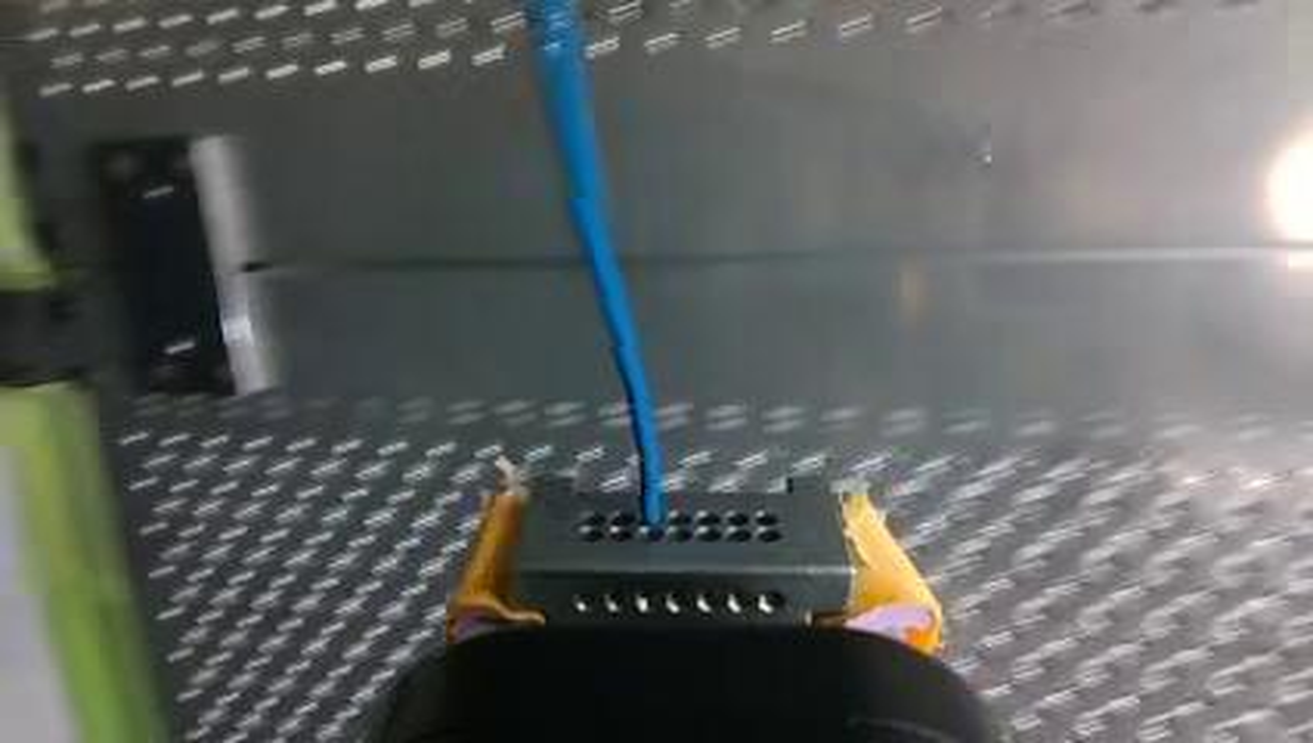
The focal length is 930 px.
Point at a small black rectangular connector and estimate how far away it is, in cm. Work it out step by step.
Location: (744, 564)
Edges: (519, 550), (847, 554)
Size in pixels = sqrt((847 - 519)**2 + (554 - 550)**2) = 328 px
Actual size ~ 3.9 cm
Depth = focal length * actual size / size in pixels = 930 * 3.9 / 328 = 11.1 cm
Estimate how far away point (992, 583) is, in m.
0.313
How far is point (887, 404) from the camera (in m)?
0.307
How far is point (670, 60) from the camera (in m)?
0.296
